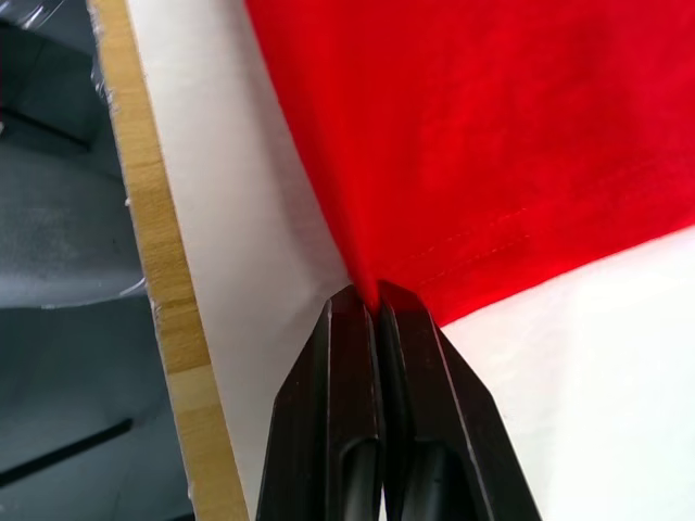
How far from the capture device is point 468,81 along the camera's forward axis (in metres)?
0.11

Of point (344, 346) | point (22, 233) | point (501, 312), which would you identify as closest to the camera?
point (344, 346)

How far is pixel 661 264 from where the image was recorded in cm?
10.5

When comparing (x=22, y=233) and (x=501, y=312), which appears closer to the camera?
(x=501, y=312)

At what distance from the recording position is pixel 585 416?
100 mm

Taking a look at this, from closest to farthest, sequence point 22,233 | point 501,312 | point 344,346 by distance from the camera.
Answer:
point 344,346, point 501,312, point 22,233

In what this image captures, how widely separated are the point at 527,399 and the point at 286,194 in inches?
2.99

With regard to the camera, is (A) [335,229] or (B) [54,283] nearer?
(A) [335,229]

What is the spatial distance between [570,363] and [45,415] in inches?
37.31

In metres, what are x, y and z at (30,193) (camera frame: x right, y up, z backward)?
(-0.171, 0.034, -0.227)

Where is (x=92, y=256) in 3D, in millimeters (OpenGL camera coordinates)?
(-153, 0, -253)

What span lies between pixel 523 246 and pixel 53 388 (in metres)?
0.93

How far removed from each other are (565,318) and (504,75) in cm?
6.3

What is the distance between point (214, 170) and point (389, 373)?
0.07 m

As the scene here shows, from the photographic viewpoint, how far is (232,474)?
0.300ft

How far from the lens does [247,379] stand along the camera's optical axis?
9.5cm

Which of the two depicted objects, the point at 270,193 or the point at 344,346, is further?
the point at 270,193

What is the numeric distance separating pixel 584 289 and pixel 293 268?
7.0cm

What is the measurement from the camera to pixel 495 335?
10.0 centimetres

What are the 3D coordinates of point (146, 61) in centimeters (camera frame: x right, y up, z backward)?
(-5.5, 5.3, -11.4)

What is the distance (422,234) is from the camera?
10.1 centimetres

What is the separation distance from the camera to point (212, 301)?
99 millimetres

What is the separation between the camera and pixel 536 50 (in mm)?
110
